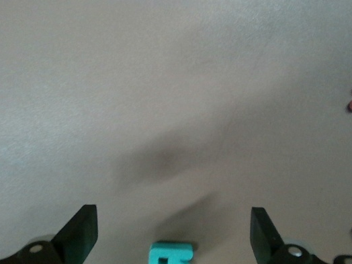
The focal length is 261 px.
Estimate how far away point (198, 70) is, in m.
0.189
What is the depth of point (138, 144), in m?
0.194
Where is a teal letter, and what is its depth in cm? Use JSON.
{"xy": [171, 259], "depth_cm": 20.1}
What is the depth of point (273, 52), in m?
0.192
